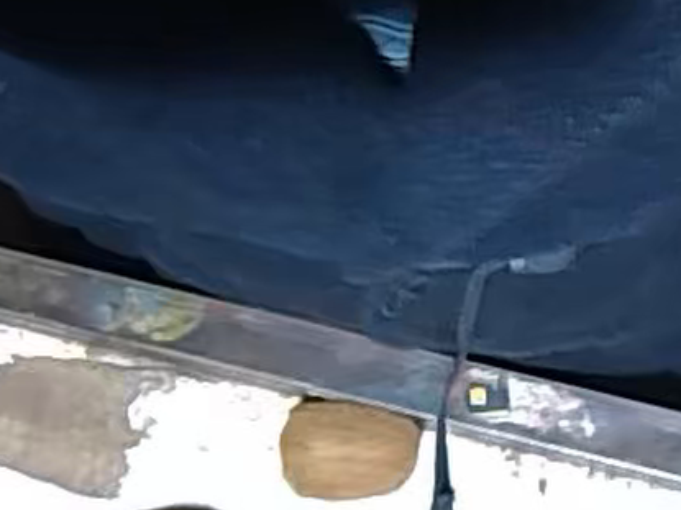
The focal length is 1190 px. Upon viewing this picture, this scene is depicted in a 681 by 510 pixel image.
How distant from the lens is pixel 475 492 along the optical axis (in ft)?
1.744

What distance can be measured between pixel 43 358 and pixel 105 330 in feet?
0.167

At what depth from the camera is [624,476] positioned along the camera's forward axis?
0.525 meters

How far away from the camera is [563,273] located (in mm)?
415

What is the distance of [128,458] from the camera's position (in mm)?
562

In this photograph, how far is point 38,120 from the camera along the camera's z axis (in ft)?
0.985

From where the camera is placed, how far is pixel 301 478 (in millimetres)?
518

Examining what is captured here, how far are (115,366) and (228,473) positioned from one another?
0.245 ft

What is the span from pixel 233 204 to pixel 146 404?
0.874ft

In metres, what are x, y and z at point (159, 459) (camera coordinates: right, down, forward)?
(-0.080, 0.093, 0.560)

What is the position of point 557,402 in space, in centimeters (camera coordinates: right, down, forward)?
(9.4, 6.4, 51.2)

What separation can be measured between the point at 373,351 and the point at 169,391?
0.103m

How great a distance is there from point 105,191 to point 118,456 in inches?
10.35

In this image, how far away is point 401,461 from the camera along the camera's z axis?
1.706 ft

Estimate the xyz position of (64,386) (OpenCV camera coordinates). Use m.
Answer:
(-0.125, 0.061, 0.579)

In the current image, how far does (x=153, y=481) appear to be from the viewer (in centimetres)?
55.7

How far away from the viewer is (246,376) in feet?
1.783

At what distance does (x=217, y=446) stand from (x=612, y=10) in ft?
1.285
